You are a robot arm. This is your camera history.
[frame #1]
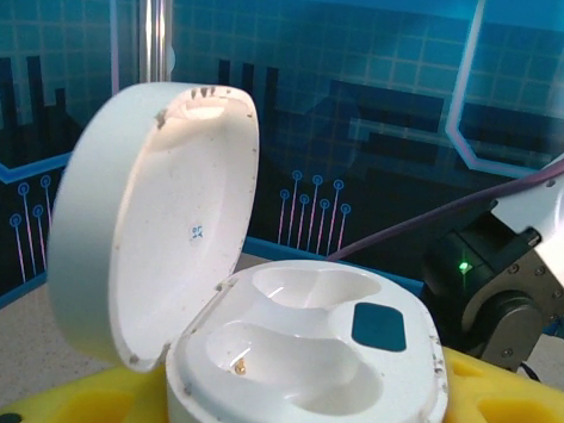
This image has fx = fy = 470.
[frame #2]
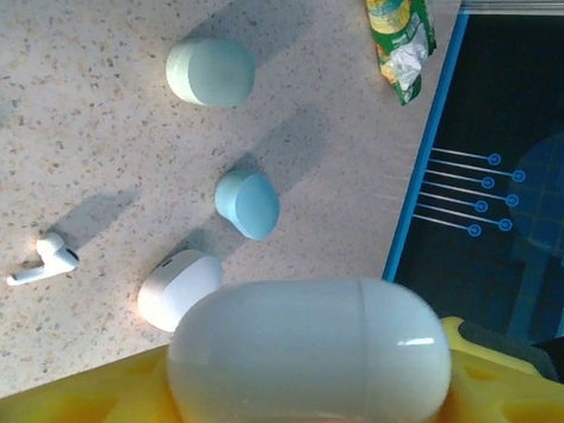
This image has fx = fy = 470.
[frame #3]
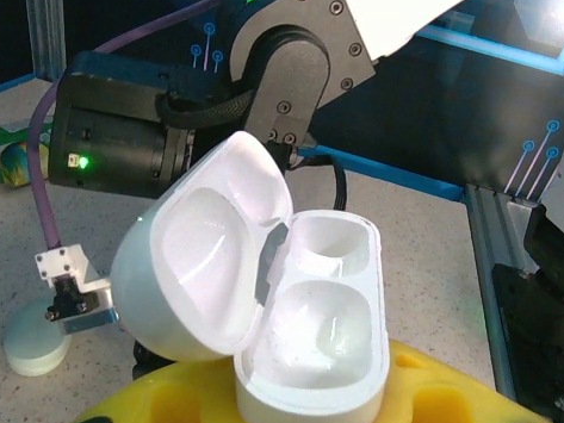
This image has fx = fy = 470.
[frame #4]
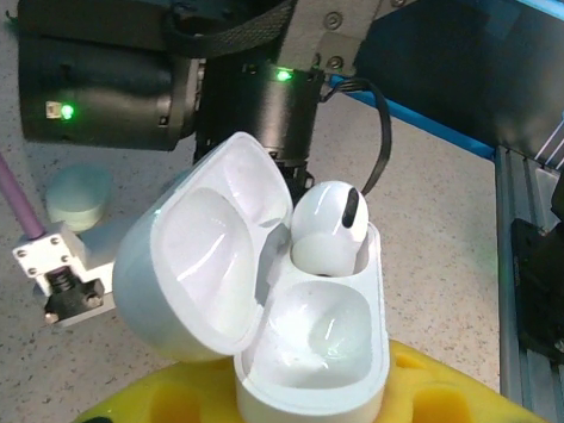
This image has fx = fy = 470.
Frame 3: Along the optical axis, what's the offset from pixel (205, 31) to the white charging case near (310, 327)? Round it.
approximately -25 inches
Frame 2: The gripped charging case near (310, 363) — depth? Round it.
approximately 3 inches
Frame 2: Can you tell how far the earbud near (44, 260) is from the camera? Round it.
approximately 10 inches
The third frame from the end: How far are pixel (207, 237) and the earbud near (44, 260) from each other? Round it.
approximately 5 inches
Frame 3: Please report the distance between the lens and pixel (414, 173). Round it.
approximately 29 inches
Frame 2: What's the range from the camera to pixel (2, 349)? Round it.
approximately 10 inches
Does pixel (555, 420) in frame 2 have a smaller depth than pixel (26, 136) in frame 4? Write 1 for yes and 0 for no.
1
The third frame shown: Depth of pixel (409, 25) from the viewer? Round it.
approximately 9 inches
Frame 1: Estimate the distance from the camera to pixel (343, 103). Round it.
approximately 28 inches
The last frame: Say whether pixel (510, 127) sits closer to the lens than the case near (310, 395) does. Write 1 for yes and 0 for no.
0
